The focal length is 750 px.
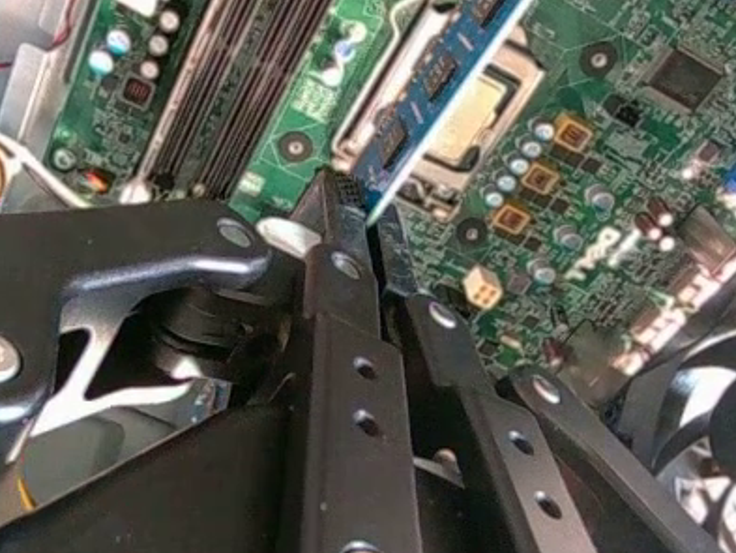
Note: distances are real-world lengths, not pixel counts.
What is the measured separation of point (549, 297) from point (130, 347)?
22.5 centimetres

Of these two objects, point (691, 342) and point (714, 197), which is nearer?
point (691, 342)

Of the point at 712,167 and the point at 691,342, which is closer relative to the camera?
the point at 691,342

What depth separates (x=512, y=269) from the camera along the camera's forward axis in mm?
300

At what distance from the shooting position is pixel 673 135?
0.273 metres

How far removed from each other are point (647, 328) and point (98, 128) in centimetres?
22.9

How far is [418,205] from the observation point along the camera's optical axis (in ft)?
0.913

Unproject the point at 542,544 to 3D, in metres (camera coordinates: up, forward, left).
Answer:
(-0.028, 0.081, -0.018)

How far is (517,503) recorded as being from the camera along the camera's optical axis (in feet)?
0.280

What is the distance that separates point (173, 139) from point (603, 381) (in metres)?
0.185

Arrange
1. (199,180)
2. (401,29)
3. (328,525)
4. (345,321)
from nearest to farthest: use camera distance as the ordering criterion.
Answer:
(328,525)
(345,321)
(401,29)
(199,180)

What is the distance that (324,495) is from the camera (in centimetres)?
7.2

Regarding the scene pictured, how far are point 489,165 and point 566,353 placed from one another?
0.311 feet

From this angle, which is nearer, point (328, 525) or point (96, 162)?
point (328, 525)

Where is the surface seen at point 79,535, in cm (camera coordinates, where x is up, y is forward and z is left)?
(-2.3, 6.2, 2.5)

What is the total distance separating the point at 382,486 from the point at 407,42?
0.195 meters

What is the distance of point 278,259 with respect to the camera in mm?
124

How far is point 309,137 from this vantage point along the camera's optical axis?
0.266 metres

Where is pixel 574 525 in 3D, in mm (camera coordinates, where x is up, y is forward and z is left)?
(-29, 88, -23)

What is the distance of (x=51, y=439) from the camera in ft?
1.003

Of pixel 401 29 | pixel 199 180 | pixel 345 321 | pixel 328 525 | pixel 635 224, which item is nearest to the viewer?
pixel 328 525

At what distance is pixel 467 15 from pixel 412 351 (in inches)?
2.96

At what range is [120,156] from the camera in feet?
0.871
